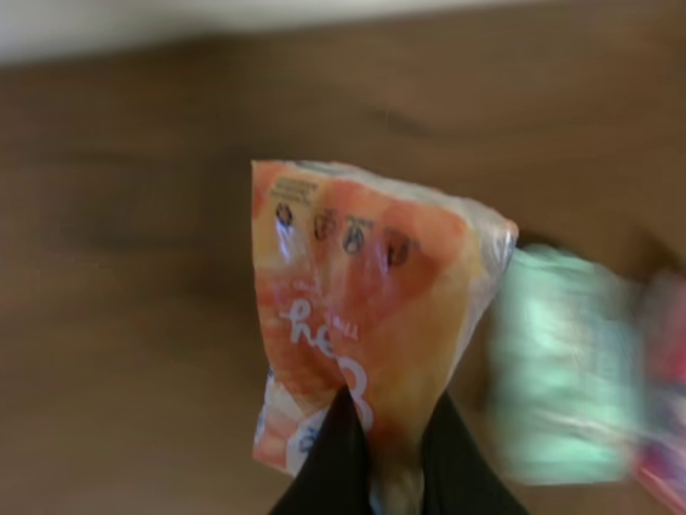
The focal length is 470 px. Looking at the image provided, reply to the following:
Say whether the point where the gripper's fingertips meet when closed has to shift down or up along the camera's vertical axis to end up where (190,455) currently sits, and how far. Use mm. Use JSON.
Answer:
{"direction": "down", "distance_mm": 51}

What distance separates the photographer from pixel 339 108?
268 millimetres

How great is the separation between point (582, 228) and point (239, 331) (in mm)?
226

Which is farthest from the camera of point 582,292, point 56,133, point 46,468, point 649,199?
point 649,199

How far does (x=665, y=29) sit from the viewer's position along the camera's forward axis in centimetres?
37.3

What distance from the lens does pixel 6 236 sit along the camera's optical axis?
209 millimetres

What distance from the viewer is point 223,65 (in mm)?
255

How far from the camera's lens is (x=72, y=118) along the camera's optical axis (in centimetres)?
22.8

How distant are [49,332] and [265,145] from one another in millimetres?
130

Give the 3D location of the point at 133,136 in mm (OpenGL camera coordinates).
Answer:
(-101, 59, -233)

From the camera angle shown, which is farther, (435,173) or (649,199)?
(649,199)

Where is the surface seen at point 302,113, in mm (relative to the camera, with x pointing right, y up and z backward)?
(-22, 80, -261)

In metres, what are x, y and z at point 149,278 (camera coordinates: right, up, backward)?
(-0.087, -0.009, -0.219)

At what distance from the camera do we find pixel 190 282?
0.22 meters

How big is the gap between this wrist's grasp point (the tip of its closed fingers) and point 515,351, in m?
0.15

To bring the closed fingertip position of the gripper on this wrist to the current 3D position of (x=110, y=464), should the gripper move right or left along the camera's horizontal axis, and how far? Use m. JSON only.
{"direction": "left", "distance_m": 0.103}

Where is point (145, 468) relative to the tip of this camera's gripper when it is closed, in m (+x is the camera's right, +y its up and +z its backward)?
(-0.090, -0.054, -0.106)

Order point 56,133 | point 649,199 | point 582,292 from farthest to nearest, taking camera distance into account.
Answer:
point 649,199 → point 582,292 → point 56,133

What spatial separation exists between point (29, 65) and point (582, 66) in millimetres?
347

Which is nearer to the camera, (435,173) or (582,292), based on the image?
(582,292)

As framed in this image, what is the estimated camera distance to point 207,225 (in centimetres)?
23.2

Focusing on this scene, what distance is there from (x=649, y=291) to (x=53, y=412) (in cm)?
34.2

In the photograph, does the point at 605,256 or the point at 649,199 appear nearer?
the point at 605,256

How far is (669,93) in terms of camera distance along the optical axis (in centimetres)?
35.4

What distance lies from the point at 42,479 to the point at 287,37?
0.24 m

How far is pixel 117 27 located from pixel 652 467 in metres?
0.35

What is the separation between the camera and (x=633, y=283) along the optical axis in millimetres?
295
